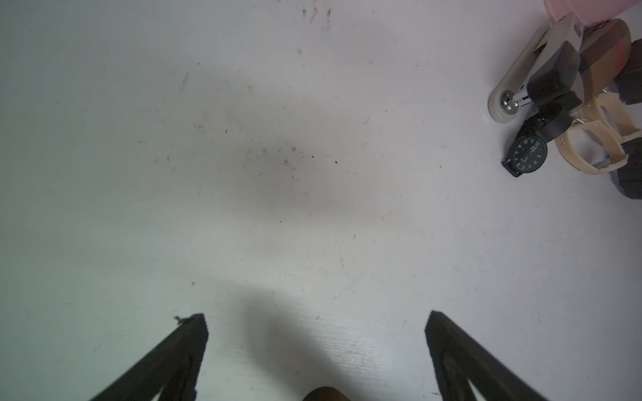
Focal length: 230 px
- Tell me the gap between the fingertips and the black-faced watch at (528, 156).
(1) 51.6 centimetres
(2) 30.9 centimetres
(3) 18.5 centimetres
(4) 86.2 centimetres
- 2
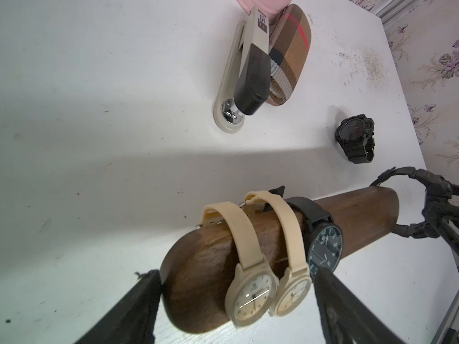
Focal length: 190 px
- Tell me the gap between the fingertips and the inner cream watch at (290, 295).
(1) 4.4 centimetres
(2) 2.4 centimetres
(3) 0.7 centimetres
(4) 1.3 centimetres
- 1
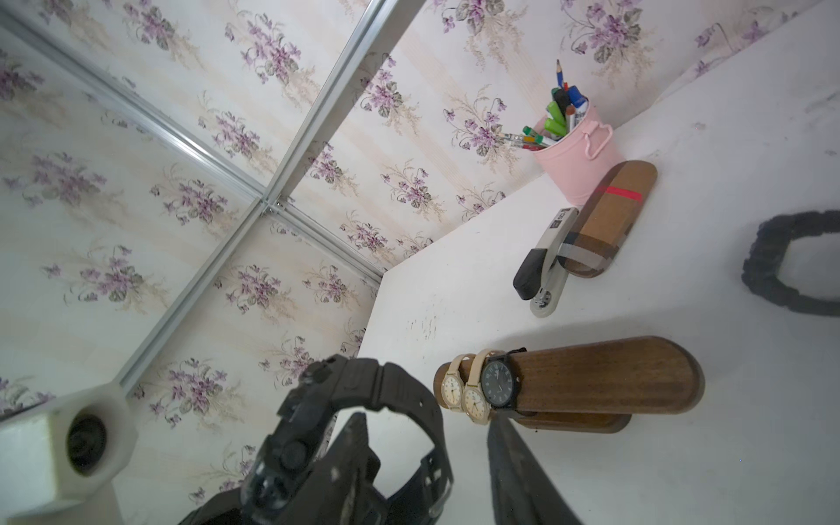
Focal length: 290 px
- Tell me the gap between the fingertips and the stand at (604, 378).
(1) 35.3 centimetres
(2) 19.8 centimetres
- 2
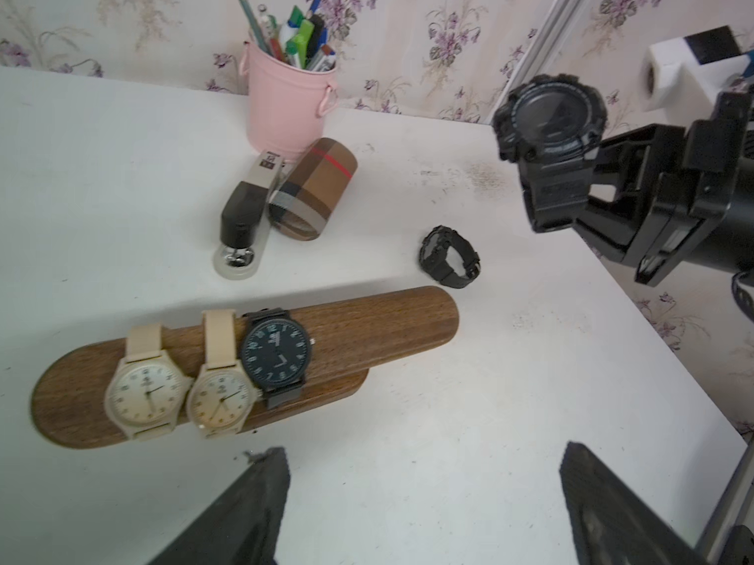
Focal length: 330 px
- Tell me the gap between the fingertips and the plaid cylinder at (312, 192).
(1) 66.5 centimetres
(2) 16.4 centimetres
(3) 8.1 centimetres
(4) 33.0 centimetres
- 4
